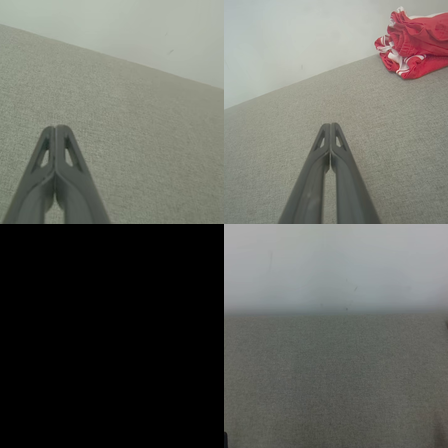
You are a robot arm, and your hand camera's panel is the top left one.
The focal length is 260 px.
Tell which is farther away: the spot at (x=93, y=128) or the spot at (x=188, y=42).
Checking the spot at (x=93, y=128) against the spot at (x=188, y=42), the farther from the camera turns out to be the spot at (x=188, y=42).

Check if the spot at (x=142, y=29) is closer to camera than the spot at (x=50, y=100).
No.

Which one is farther, camera-wise: the spot at (x=95, y=67) or the spot at (x=142, y=197)?
For the spot at (x=95, y=67) versus the spot at (x=142, y=197), the deeper object is the spot at (x=95, y=67).

What's the depth to the spot at (x=219, y=205)? A rough figure will do.
The spot at (x=219, y=205) sits 27 centimeters from the camera.

